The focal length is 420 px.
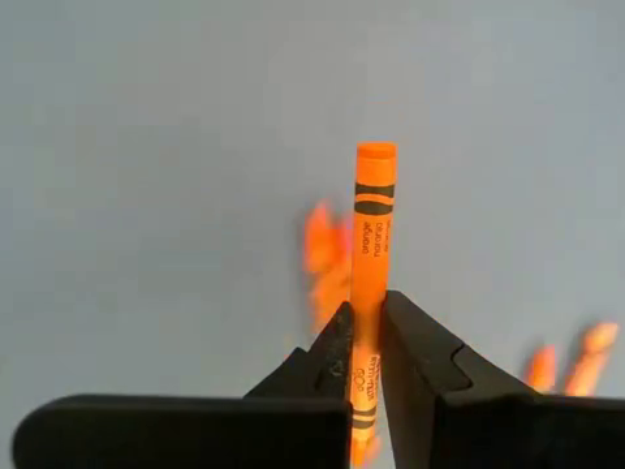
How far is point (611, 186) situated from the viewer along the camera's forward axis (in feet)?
0.64

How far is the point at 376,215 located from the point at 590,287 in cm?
16.5

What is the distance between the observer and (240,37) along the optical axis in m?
0.14

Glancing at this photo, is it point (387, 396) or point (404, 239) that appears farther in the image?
point (404, 239)

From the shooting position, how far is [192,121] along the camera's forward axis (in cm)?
13.3

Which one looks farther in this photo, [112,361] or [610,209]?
[610,209]

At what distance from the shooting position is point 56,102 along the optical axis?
0.399 ft

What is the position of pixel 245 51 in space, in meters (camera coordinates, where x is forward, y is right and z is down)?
(0.136, -0.022, -0.059)

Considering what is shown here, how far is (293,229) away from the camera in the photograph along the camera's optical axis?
0.489ft

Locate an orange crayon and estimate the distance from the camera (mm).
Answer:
(373,248), 91 mm

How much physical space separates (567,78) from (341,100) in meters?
0.10

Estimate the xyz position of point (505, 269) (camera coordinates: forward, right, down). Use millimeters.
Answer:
(182, 83, 15)

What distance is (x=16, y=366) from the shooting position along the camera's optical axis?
0.13 m

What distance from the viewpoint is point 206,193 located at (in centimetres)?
13.8

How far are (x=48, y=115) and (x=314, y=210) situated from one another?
87 mm

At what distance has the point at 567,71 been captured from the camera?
0.583 ft

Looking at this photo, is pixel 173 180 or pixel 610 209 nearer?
pixel 173 180

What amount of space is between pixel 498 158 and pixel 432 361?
130 mm
